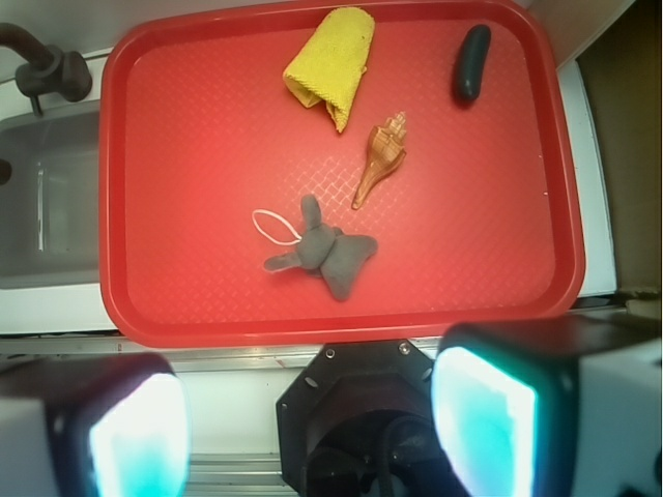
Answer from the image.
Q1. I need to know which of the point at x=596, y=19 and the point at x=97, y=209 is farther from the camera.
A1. The point at x=97, y=209.

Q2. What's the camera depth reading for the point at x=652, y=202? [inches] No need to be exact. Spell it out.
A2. Ten inches.

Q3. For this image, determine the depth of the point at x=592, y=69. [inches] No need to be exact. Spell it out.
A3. Eleven inches.

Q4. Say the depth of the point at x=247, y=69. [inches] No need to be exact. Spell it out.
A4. Twelve inches.

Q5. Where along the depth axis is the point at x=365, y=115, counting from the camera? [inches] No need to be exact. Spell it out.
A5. Twelve inches.

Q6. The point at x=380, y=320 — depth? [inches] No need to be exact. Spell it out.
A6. Eleven inches.

